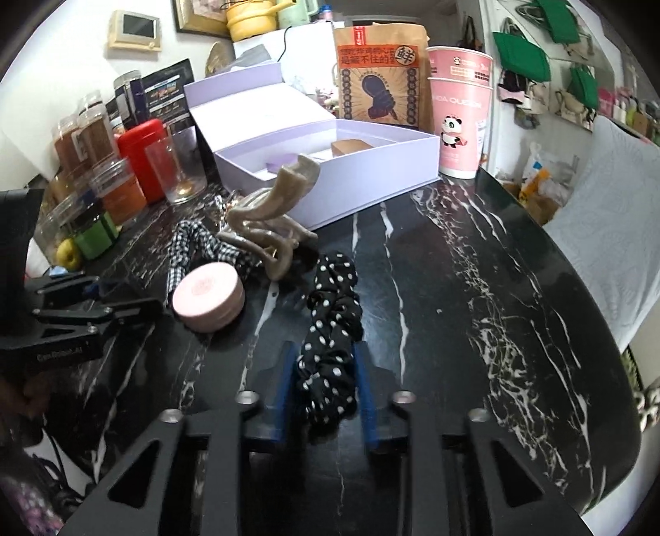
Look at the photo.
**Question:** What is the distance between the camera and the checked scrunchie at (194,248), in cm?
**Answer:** ~20.3 cm

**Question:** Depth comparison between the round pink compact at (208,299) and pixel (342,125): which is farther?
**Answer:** pixel (342,125)

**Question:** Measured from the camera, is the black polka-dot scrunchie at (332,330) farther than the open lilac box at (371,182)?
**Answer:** no

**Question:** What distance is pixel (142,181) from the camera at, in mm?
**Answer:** ~336 mm

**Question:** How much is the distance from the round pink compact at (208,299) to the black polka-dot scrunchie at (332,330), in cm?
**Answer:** ~7.9 cm

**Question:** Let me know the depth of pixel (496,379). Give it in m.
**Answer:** ~0.104 m

